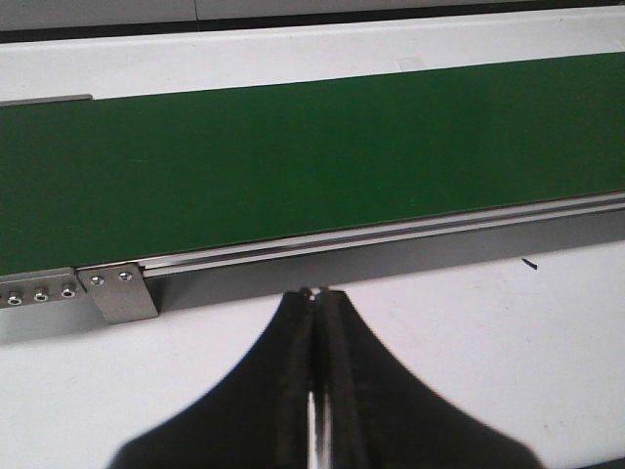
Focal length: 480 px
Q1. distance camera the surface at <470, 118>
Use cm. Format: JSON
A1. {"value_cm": 37.3}

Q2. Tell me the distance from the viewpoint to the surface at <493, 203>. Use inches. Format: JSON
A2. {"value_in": 12.6}

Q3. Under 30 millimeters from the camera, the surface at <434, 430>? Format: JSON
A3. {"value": false}

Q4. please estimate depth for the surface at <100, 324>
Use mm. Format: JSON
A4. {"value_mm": 330}

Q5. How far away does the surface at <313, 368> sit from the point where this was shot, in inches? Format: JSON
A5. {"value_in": 3.9}

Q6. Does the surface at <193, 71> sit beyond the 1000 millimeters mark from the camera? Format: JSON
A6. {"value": false}

